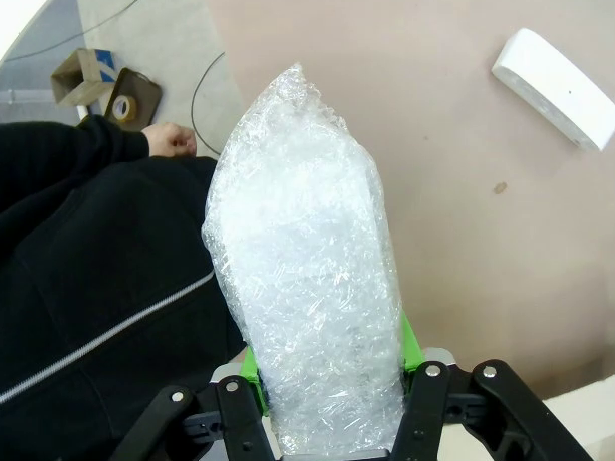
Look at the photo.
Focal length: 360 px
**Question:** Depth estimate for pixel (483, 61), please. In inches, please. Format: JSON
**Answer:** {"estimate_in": 12.7}

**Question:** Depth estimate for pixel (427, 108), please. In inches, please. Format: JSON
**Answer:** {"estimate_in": 13.9}

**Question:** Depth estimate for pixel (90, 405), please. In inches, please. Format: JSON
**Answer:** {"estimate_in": 10.0}

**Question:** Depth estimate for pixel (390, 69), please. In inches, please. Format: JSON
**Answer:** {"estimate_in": 13.9}

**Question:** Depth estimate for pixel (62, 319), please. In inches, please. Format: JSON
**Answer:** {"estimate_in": 10.0}

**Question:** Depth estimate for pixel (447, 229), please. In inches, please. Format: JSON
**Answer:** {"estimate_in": 15.1}

